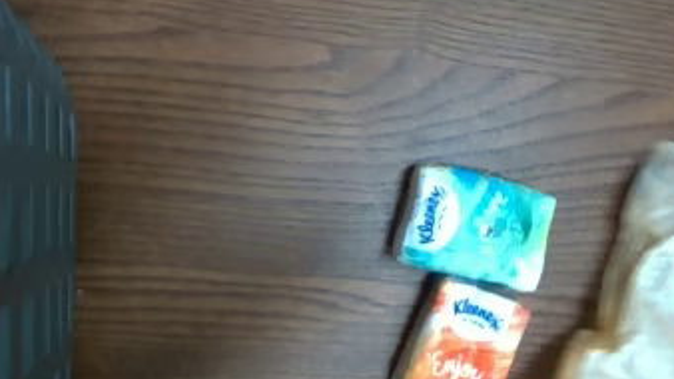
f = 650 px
depth of the spot at pixel 330,340
In metres, please. Just the number.
=> 0.344
Give the depth of the spot at pixel 445,334 relative to the camera. In metres, please. Just the number.
=> 0.322
What distance is there between the spot at pixel 322,114 and the spot at pixel 330,340, in metres? Just the number.
=> 0.119
